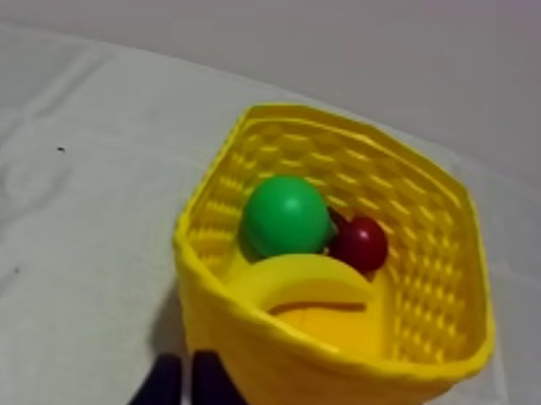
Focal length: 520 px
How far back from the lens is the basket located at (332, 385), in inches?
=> 8.9 inches
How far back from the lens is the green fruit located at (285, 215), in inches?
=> 14.0 inches
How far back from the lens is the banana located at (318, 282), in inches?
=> 13.9 inches
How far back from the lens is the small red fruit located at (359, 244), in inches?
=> 14.8 inches
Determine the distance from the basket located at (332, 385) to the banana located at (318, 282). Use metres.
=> 0.134 metres
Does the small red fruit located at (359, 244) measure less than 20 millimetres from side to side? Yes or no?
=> No
